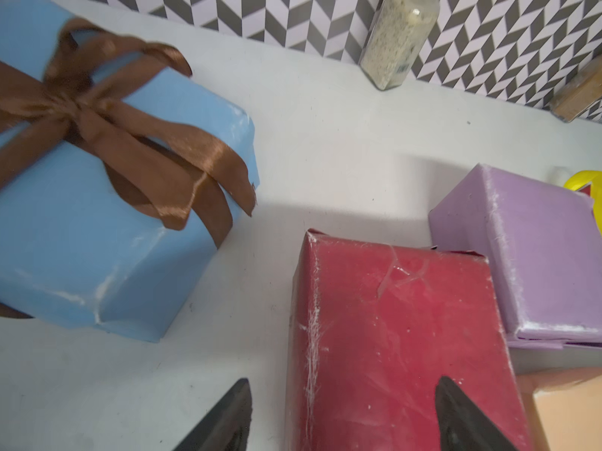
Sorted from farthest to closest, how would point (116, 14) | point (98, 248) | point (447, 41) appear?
point (447, 41)
point (116, 14)
point (98, 248)

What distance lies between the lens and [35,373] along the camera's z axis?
0.16 m

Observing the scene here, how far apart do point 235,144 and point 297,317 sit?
4.05 inches

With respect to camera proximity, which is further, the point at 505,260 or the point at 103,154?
the point at 505,260

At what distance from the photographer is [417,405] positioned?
0.12 metres

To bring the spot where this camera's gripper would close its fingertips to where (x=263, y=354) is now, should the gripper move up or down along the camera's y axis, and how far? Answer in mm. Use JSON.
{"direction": "down", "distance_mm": 35}

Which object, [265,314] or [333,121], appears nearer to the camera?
[265,314]

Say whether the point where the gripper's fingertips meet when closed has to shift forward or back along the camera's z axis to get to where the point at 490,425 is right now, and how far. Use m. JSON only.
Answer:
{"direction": "back", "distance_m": 0.032}

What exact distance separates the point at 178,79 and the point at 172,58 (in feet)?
0.07

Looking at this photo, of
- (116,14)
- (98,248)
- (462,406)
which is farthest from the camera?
(116,14)

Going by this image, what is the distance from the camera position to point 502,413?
130 millimetres

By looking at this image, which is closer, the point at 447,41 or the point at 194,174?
the point at 194,174

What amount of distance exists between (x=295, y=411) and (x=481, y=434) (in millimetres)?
94

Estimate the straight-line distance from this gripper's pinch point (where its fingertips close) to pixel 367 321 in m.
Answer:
0.05

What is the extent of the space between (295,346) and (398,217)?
7.02 inches

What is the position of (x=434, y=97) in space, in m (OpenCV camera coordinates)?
(0.209, -0.185, 0.381)

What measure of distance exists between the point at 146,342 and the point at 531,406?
0.857 feet

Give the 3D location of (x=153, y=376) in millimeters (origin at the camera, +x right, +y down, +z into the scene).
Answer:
(-94, 91, 168)

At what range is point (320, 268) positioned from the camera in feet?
0.46

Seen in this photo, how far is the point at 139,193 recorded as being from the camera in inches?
4.84

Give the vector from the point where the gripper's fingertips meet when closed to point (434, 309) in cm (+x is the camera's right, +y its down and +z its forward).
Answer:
(7.3, -0.6, 5.3)

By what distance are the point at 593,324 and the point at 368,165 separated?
0.23 meters

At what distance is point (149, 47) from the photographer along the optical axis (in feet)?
0.54

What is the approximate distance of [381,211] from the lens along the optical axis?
0.26 metres

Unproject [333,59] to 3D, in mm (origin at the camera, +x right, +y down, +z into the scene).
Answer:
(48, -215, 356)

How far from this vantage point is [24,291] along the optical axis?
0.11m

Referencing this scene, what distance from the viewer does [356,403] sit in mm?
118
